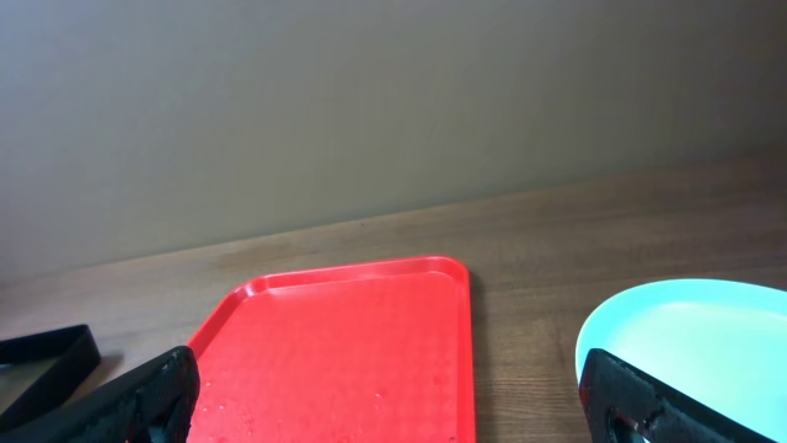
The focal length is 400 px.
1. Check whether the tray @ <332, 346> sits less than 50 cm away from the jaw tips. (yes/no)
yes
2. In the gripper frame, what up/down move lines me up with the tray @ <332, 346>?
down 19.8 cm
